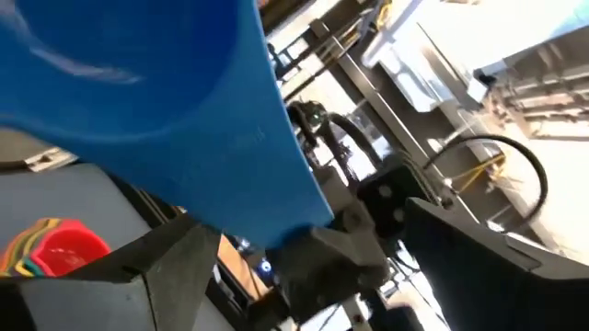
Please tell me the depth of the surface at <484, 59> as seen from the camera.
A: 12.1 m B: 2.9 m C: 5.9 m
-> B
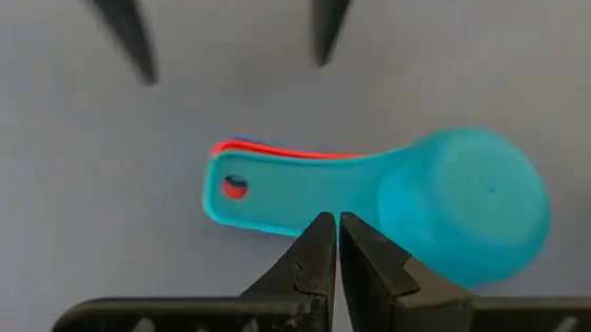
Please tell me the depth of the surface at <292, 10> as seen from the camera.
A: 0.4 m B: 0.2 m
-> B
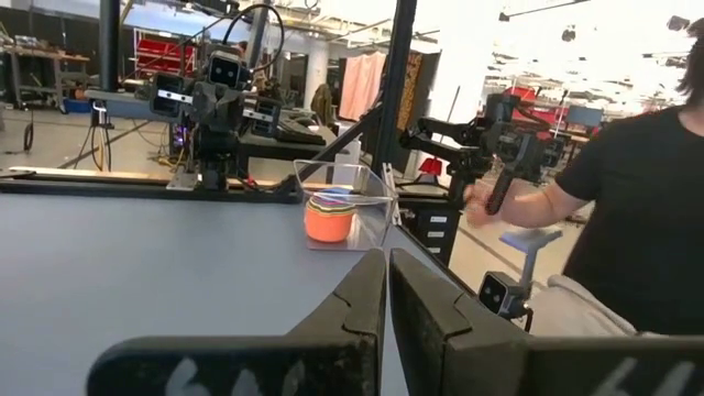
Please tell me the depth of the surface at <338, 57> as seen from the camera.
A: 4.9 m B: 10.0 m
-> A
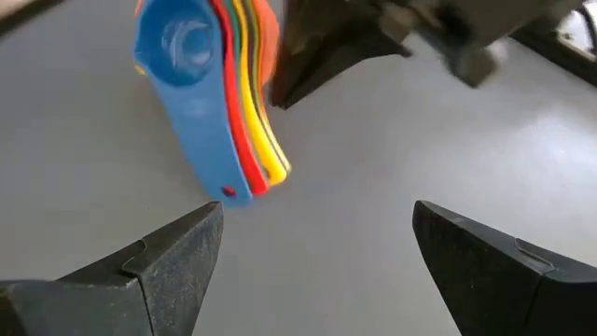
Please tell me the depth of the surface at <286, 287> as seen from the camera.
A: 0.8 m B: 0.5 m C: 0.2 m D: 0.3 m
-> C
